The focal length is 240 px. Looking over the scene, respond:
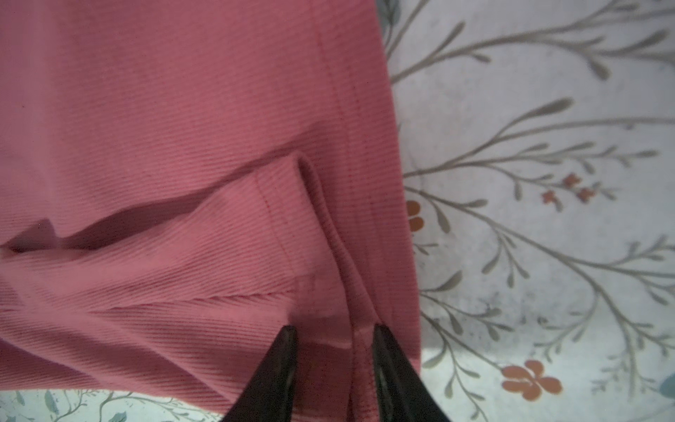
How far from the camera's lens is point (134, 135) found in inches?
3.30

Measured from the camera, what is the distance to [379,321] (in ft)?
0.29

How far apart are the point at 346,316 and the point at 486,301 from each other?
50mm

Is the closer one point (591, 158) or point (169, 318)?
point (591, 158)

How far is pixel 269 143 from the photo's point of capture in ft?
0.26

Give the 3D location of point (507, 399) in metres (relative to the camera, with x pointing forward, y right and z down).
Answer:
(0.093, 0.068, 0.072)

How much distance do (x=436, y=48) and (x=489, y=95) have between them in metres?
0.02

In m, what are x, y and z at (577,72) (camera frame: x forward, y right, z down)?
(0.062, 0.063, -0.033)

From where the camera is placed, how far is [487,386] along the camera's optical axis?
0.09 meters

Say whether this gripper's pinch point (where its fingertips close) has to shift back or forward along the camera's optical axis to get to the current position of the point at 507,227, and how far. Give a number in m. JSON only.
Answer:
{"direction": "back", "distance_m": 0.018}

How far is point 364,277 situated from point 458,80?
6.6cm

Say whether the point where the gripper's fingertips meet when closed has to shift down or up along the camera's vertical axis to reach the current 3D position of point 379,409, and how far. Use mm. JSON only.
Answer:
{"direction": "down", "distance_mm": 18}

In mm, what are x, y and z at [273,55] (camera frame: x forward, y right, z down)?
(71, -19, -42)

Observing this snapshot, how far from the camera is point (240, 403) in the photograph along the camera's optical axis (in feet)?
0.19

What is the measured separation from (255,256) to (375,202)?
49 millimetres

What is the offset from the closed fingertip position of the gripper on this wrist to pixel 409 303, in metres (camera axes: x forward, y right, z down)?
(-0.008, 0.028, -0.017)

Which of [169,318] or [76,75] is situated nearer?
[76,75]

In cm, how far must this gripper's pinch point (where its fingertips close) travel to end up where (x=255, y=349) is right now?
3.7

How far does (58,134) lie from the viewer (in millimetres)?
87

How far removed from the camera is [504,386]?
9.2cm

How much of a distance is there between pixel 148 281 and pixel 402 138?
117mm

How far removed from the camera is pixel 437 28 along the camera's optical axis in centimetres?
6.6

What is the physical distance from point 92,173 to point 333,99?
9.6 centimetres

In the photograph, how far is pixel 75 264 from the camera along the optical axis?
99mm

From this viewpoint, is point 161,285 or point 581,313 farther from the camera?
point 161,285
